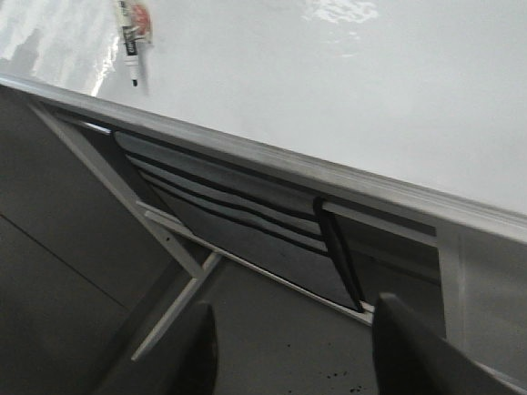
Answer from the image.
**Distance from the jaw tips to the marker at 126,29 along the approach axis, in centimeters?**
Around 37.3 centimeters forward.

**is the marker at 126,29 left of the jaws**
Yes.

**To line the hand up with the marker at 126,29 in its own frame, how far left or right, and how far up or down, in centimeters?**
You'd move 15.9 centimeters left and 8.1 centimeters up.

